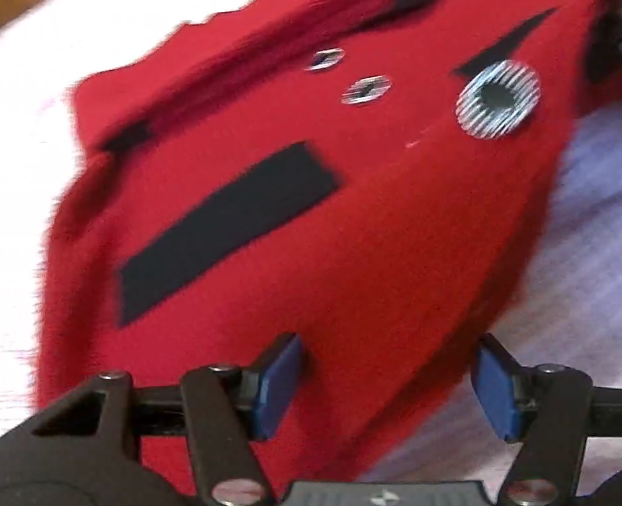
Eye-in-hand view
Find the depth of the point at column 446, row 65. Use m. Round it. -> 0.26 m
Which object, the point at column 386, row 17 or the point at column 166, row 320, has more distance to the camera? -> the point at column 386, row 17
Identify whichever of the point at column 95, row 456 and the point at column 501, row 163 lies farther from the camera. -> the point at column 501, row 163
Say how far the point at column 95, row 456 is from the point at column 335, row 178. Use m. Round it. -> 0.18 m
